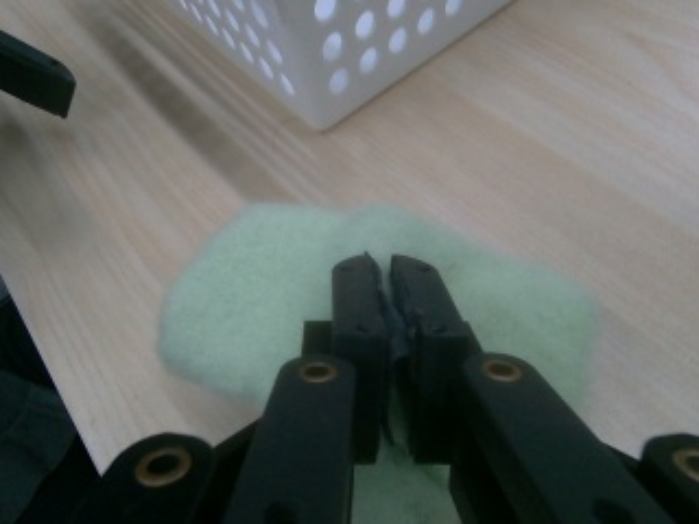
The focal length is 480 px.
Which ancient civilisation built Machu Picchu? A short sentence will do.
Machu Picchu was built by the Inca in the 15th century.
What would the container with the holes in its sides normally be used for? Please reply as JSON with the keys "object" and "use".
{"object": "basket", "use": "storing or carrying small items"}
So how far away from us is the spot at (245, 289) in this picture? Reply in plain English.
Seen from the camera, the spot at (245, 289) lies at a depth of 16.5 cm.
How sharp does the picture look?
Rather soft and slightly blurry
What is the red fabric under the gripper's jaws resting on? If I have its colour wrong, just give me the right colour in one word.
Green
